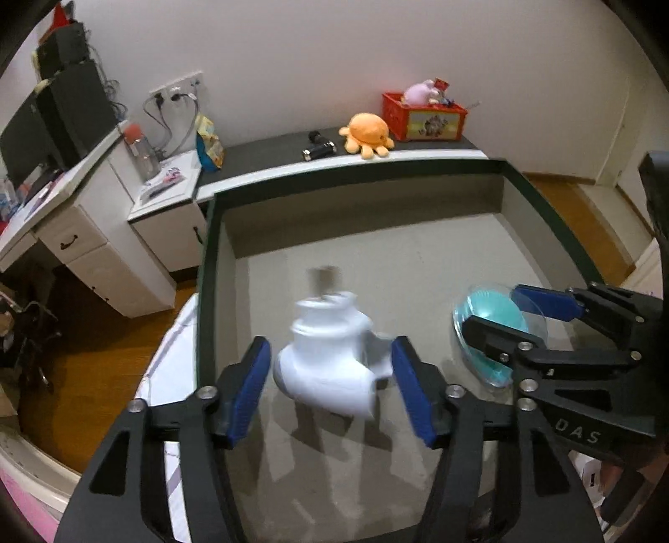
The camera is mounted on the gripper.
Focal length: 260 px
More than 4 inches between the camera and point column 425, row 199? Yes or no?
yes

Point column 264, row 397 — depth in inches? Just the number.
5.7

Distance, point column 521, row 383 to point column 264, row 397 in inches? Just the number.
5.5

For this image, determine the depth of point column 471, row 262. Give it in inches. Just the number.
7.7

